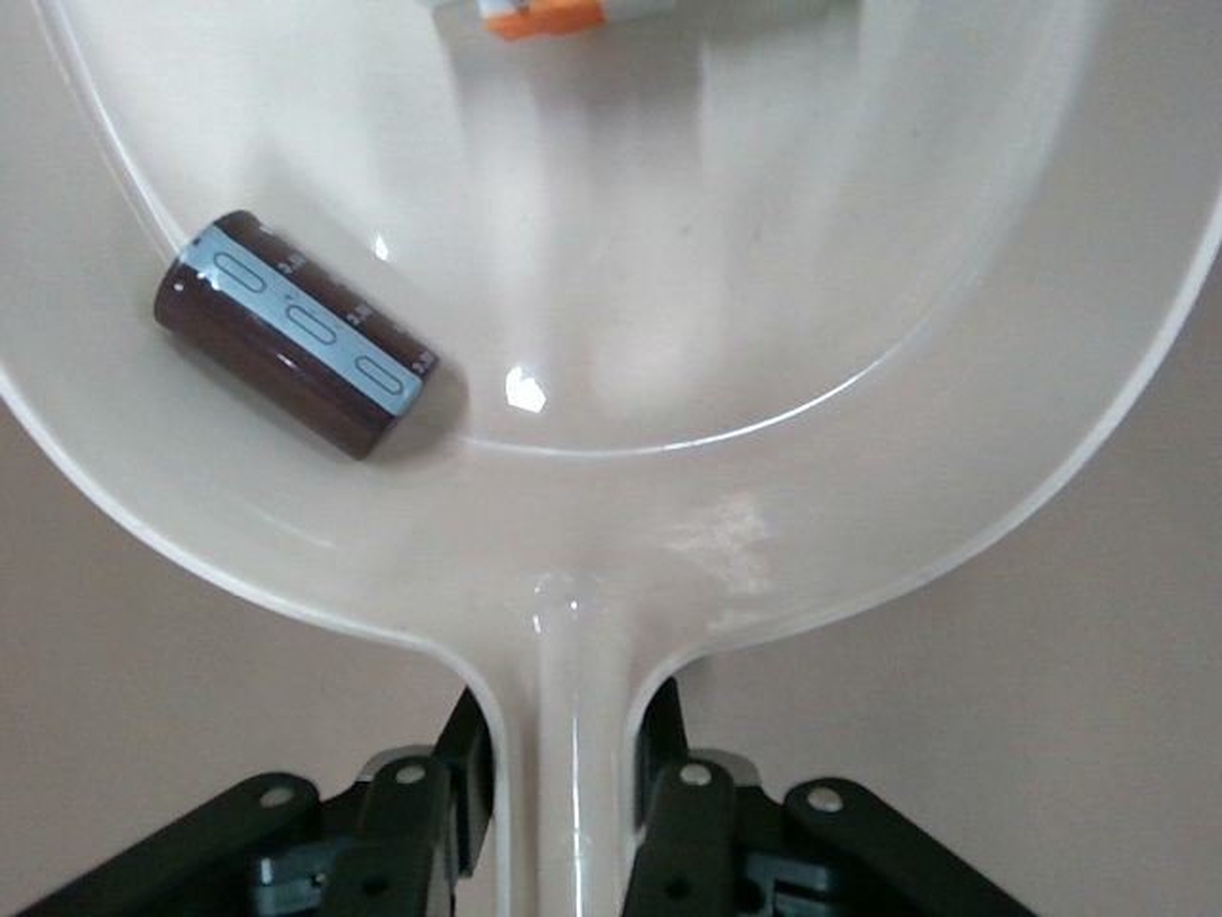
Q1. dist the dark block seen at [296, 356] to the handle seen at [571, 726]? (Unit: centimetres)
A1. 9.9 centimetres

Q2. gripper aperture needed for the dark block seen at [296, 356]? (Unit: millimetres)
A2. 31 millimetres

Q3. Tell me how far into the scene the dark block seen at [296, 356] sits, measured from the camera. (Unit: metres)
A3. 0.163 metres

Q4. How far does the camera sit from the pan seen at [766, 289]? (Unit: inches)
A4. 7.1 inches

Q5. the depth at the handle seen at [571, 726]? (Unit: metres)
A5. 0.139 metres

